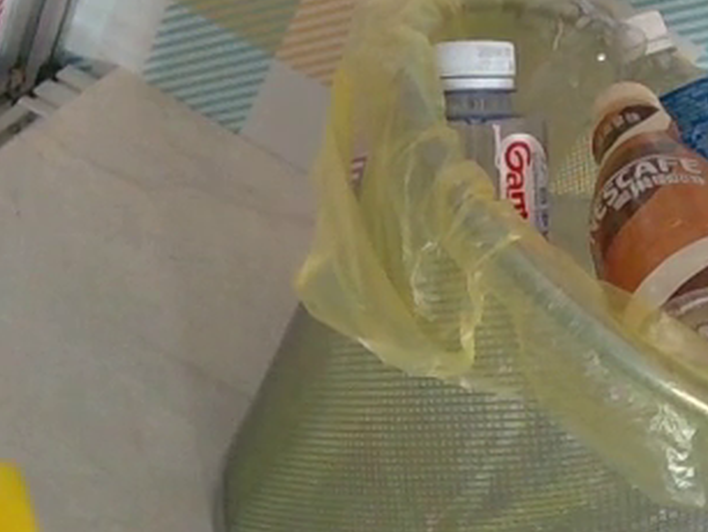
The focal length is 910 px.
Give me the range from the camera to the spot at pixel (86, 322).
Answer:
55.2 centimeters
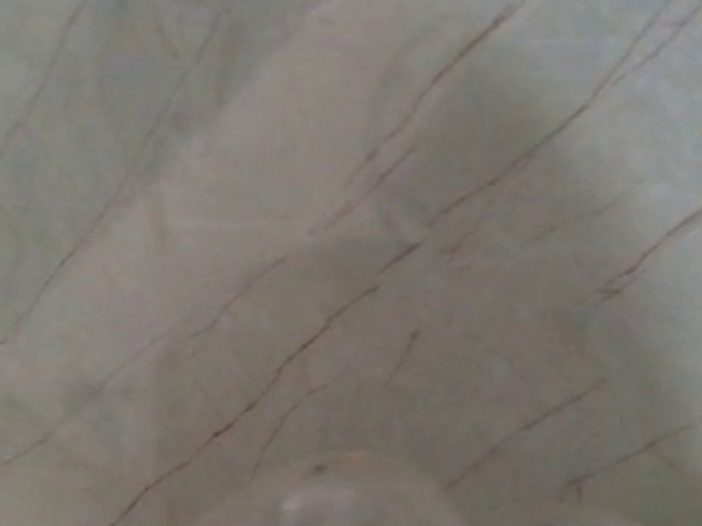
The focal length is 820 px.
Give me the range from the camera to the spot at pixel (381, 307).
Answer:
8.9 centimeters
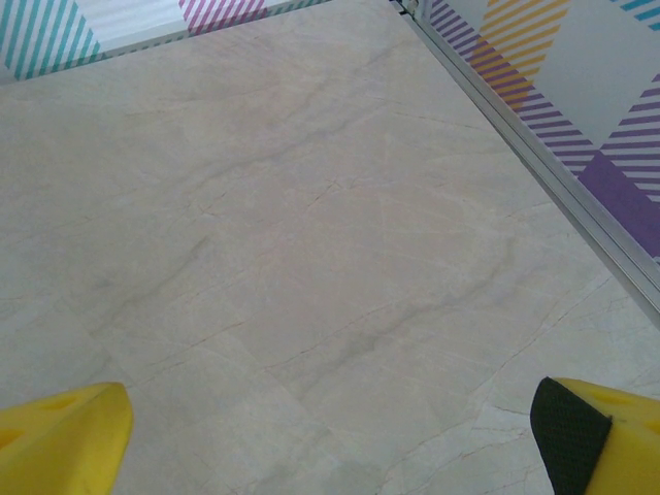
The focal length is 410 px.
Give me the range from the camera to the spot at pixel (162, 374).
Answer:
23.7 centimeters
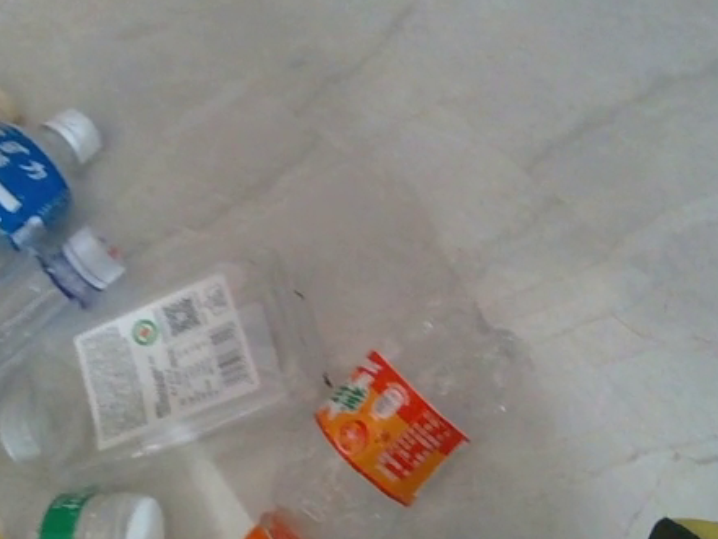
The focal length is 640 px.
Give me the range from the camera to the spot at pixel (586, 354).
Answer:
31.3 centimeters
